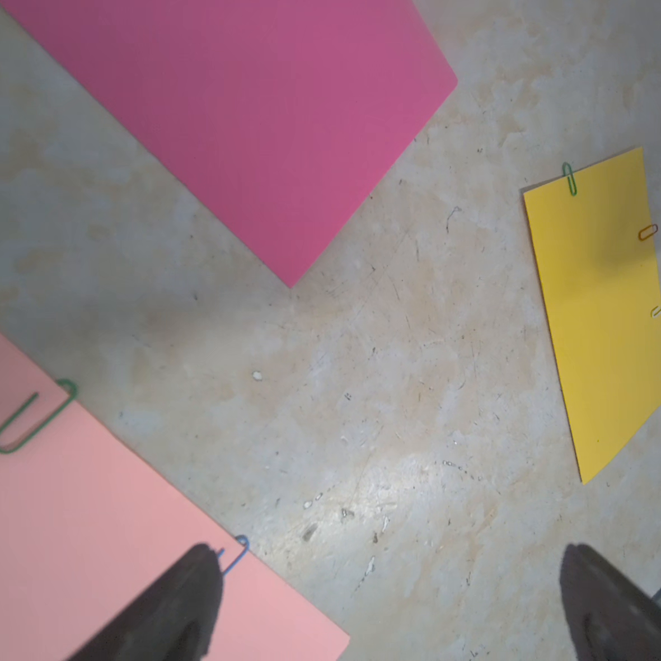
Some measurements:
1. L/R offset to the green paperclip at x=66, y=384 from the tips?
[A] 110 mm to the left
[B] 110 mm to the right
A
2. Tell me whether the jaws would still fall short of the green paperclip at x=66, y=384 once pushed 30 mm along their axis.
[A] No
[B] Yes
B
